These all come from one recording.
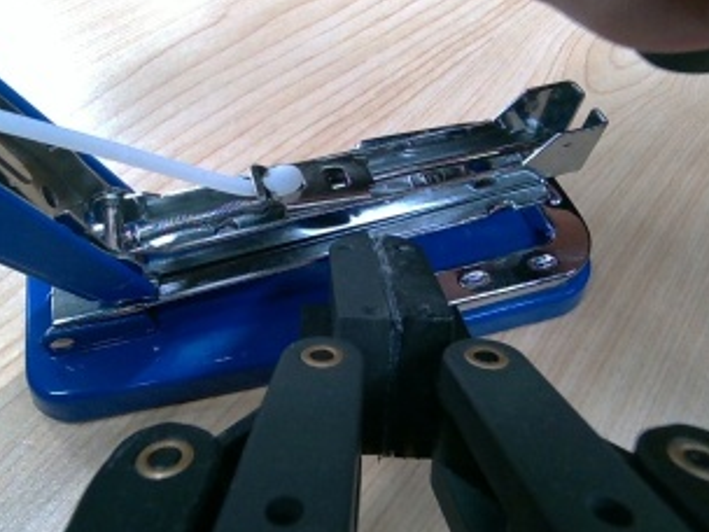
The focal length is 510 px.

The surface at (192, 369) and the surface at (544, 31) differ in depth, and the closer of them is the surface at (192, 369).
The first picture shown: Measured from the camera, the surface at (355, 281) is 8.4 cm away.
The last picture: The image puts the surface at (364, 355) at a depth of 7.6 cm.
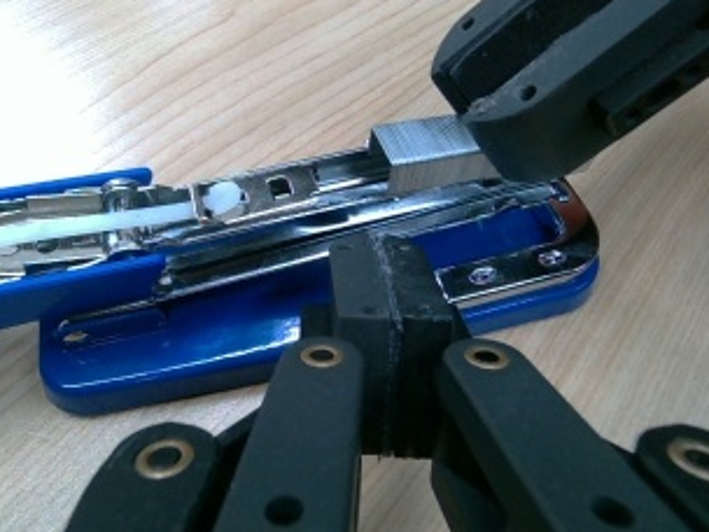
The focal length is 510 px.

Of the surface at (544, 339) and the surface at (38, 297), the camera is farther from the surface at (544, 339).
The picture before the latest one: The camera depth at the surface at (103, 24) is 18.7 cm.
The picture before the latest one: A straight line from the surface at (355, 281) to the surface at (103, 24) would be 17.0 cm long.
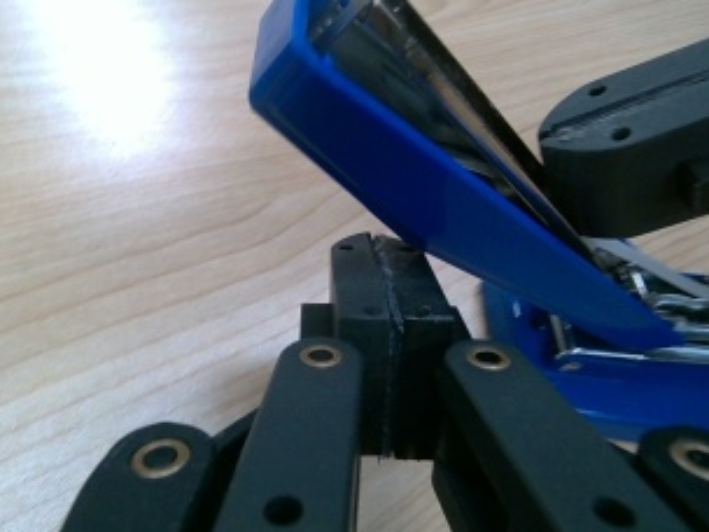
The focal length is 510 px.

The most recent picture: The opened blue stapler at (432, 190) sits 8.1 cm from the camera.
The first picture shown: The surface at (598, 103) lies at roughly 18.2 cm from the camera.
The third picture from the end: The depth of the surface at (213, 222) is 10.0 cm.
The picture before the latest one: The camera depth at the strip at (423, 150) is 10.2 cm.
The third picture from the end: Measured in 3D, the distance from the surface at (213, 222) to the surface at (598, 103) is 14.8 cm.
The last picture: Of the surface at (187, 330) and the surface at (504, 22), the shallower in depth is the surface at (187, 330).
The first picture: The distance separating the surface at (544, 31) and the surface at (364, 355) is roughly 18.4 cm.
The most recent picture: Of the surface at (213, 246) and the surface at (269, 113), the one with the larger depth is the surface at (213, 246).
